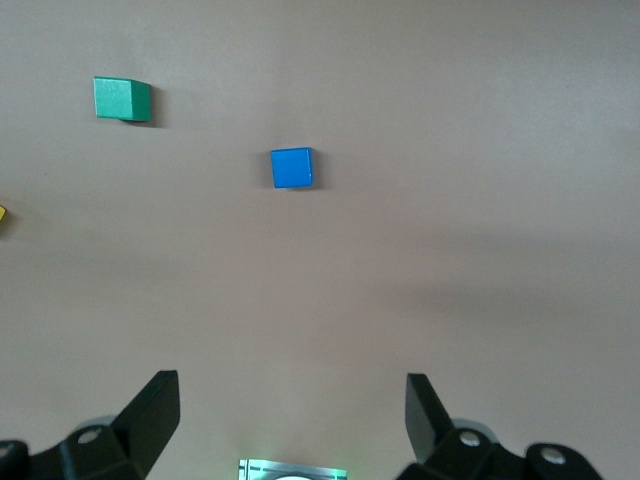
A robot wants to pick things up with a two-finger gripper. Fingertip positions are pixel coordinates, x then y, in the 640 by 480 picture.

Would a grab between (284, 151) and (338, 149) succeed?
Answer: No

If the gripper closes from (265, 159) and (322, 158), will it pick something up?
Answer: Yes

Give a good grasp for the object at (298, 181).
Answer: [[267, 168], [321, 164]]

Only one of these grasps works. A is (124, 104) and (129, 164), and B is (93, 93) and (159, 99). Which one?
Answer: B

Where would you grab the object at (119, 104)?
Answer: [[122, 68], [132, 132]]

